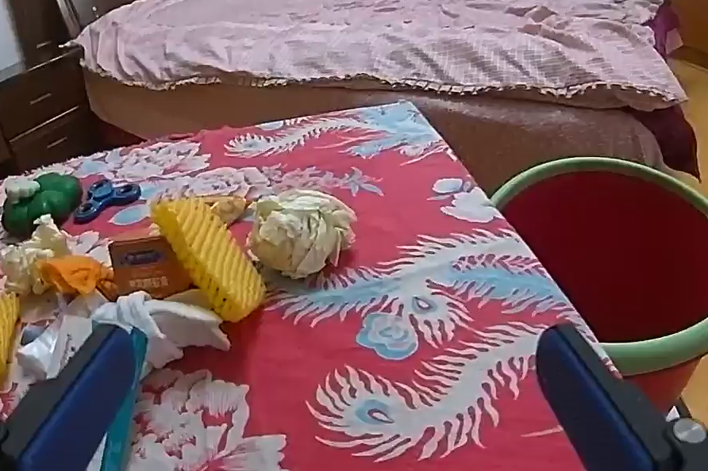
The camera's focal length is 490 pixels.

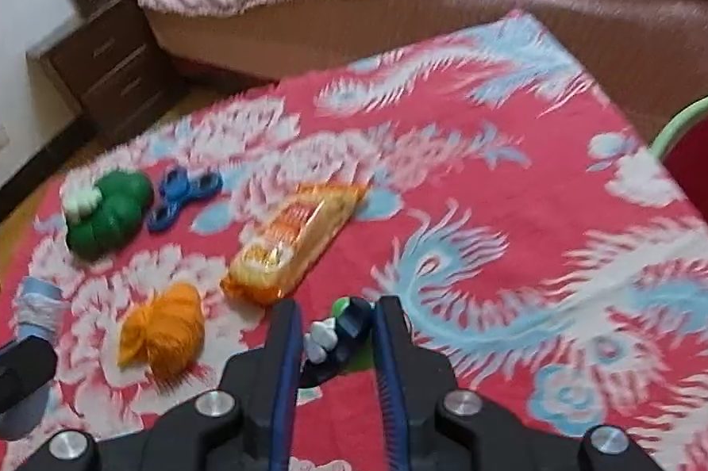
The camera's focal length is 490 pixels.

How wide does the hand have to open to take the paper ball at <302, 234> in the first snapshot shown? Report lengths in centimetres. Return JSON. {"value_cm": 6.8}
